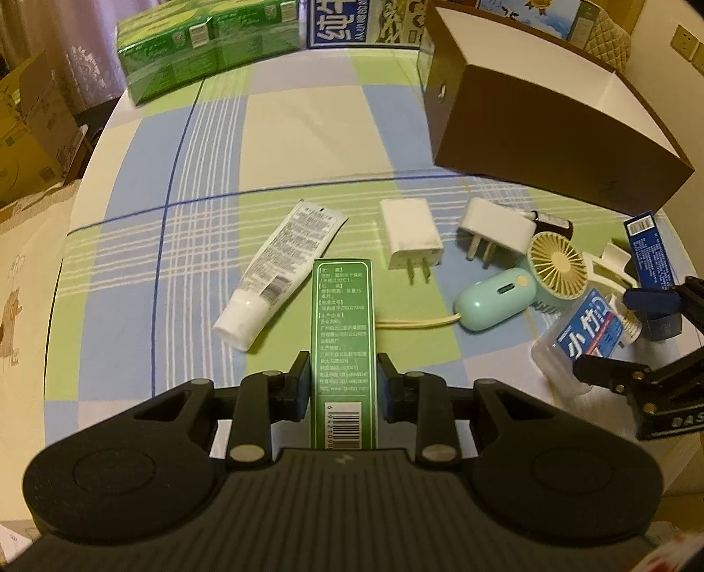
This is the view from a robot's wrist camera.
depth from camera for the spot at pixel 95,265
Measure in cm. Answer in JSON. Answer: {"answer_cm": 23.7}
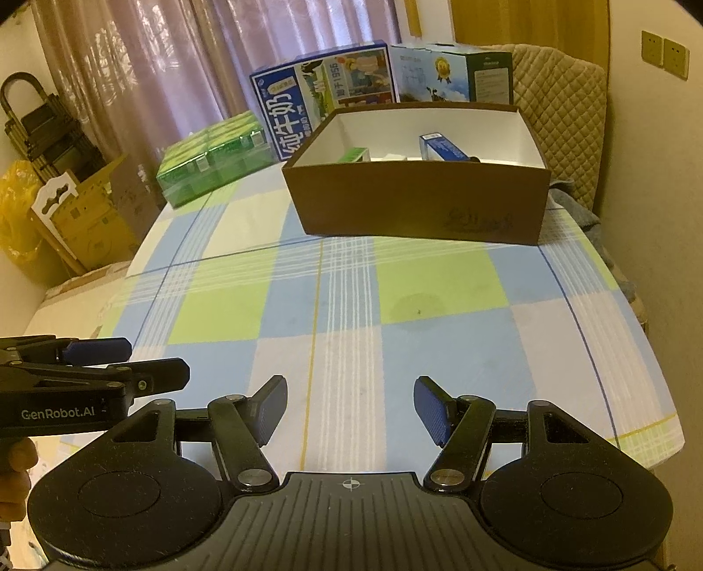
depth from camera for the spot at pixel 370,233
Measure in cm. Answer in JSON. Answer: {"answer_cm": 46.1}
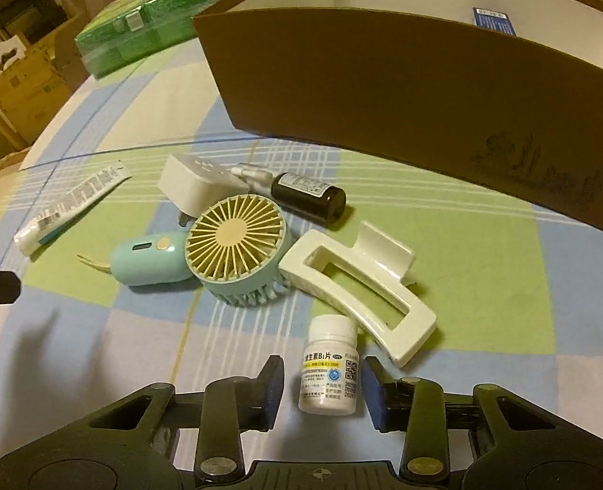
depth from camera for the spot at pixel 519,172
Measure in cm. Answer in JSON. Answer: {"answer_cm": 20.3}
